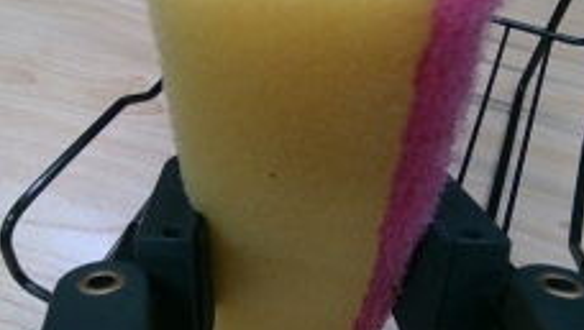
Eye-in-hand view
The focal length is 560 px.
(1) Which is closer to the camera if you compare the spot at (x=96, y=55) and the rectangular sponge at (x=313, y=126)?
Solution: the rectangular sponge at (x=313, y=126)
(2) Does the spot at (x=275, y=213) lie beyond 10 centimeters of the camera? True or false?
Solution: false
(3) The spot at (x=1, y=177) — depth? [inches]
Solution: 8.7 inches
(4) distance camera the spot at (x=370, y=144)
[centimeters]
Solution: 6.4 centimeters
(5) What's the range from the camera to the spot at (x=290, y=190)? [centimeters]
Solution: 7.0 centimeters
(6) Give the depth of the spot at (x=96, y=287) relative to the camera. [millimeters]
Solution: 71 millimeters
